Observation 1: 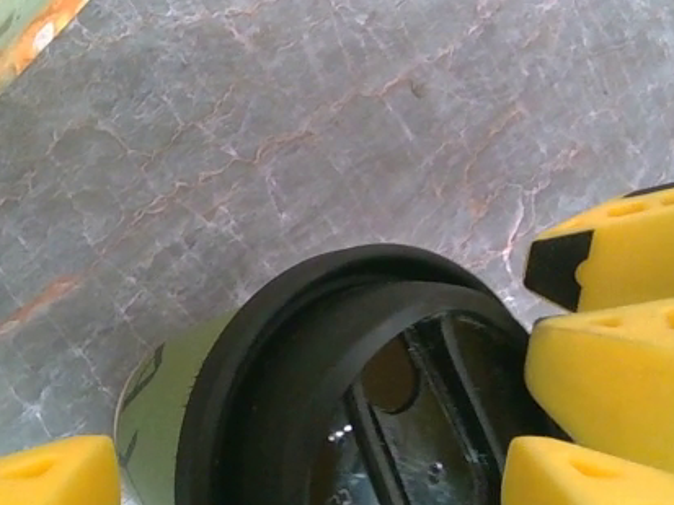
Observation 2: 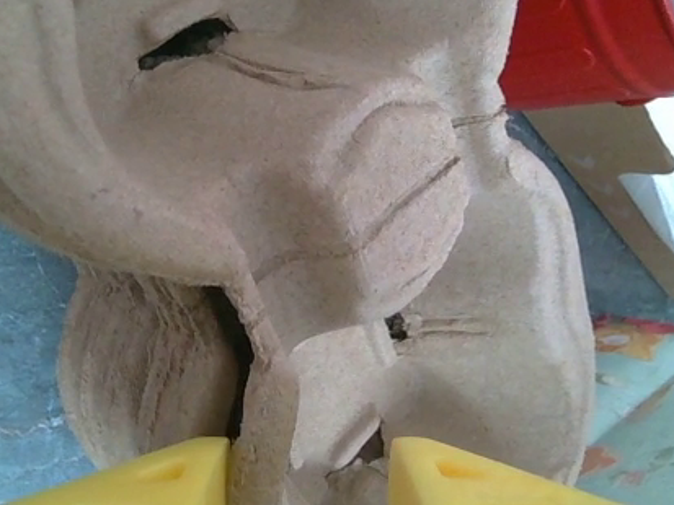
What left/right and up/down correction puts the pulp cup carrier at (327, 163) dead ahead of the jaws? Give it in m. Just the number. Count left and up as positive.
(-0.002, 0.042)
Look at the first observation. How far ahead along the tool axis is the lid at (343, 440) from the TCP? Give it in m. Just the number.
0.013
